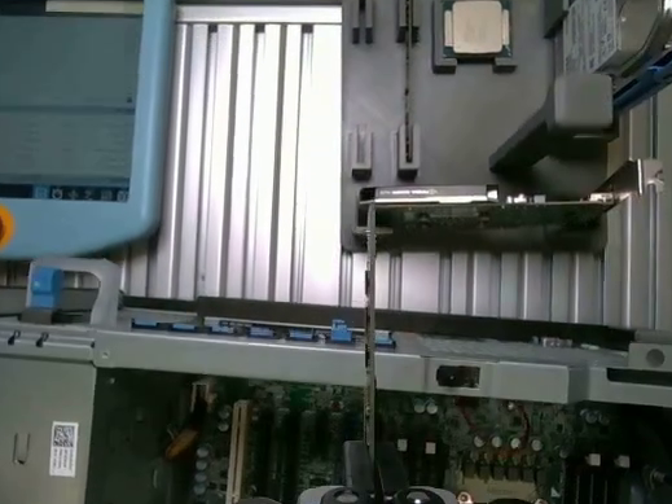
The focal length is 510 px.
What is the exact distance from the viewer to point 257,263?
0.41 metres

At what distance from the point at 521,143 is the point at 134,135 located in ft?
0.92

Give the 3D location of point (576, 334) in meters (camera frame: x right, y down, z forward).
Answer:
(0.180, 0.062, 0.379)

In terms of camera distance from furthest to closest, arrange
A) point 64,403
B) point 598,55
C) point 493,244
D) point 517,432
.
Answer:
point 493,244 → point 517,432 → point 598,55 → point 64,403

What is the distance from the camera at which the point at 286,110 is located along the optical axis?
42.4cm

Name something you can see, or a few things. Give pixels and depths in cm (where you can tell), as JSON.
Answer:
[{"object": "hard drive", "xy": [623, 8], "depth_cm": 30.1}, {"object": "grey holder", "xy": [435, 93], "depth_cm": 41.0}, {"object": "loose CPU", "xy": [477, 27], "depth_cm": 39.8}, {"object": "blue teach pendant", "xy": [35, 93], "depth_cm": 40.0}, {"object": "ram", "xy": [369, 340]}]

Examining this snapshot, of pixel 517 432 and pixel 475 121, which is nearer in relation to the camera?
pixel 517 432

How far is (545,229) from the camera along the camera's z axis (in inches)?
15.71

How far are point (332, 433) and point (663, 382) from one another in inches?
8.83

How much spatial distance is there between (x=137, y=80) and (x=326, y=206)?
177 millimetres

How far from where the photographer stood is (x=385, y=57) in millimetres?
413

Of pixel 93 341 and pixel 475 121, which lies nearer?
pixel 93 341

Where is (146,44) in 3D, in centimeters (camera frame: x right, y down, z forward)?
(-14.7, -16.1, 39.7)

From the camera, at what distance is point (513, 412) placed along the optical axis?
37.5 centimetres

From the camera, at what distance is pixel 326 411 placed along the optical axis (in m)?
0.38

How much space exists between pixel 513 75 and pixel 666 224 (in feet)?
0.55

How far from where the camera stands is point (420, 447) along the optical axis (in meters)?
0.37

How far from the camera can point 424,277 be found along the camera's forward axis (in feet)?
1.33
